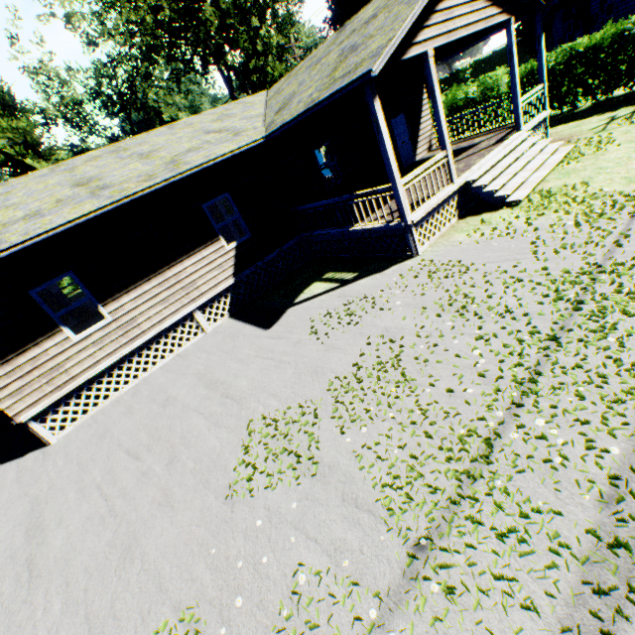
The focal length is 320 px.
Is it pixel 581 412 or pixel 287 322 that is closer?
pixel 581 412

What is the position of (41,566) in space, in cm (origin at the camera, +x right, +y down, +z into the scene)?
(-443, 399, 509)

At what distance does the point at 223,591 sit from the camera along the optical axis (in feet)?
12.0

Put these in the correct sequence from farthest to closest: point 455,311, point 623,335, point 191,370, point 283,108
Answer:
point 283,108, point 191,370, point 455,311, point 623,335

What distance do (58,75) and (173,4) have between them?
18.0 metres

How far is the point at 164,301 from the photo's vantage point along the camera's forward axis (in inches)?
381

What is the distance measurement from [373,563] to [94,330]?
8.86 meters

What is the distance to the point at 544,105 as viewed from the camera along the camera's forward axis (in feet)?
42.0

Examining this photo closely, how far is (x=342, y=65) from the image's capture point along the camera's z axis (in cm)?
795

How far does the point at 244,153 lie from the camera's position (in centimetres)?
1058

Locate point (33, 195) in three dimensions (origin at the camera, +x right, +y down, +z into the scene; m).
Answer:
(-8.09, -3.46, 9.04)

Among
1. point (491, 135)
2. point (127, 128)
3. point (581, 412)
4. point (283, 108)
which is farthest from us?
point (127, 128)

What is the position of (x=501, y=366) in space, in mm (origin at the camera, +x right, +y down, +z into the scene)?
(2722, 726, 4695)

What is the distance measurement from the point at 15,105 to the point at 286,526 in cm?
4292

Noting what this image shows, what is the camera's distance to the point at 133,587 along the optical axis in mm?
4145

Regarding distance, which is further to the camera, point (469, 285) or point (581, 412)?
point (469, 285)

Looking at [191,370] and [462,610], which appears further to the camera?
[191,370]

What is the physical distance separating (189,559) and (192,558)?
2.4 inches

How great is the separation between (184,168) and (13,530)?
28.8ft

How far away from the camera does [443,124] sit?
348 inches

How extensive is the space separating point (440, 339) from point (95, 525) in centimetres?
672

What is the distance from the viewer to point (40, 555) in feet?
17.4

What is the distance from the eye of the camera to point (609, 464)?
3178mm
